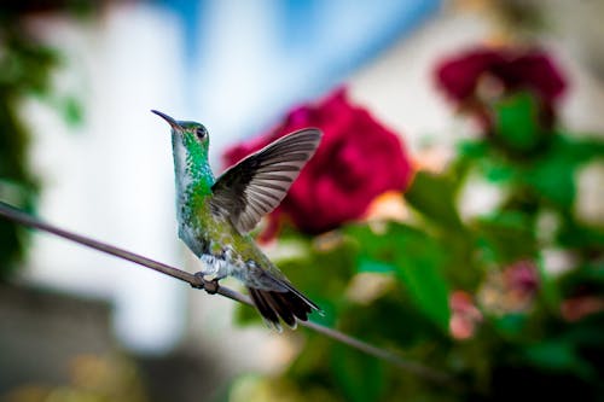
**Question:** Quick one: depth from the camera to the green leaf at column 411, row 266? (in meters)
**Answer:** 0.486 m

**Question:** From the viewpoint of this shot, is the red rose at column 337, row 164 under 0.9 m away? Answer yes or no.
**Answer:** yes

